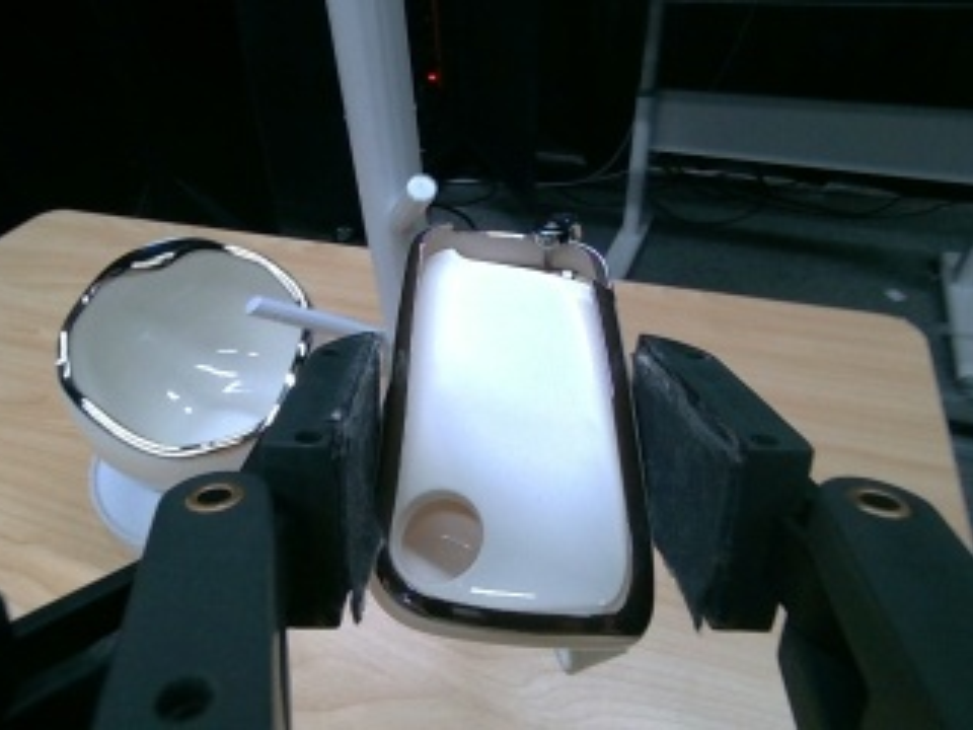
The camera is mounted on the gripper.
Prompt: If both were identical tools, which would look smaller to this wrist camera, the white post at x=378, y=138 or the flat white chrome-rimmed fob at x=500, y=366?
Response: the white post

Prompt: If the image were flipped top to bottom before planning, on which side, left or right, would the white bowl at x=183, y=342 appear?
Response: left

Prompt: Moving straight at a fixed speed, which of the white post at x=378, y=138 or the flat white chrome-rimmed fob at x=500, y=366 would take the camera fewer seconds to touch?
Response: the flat white chrome-rimmed fob

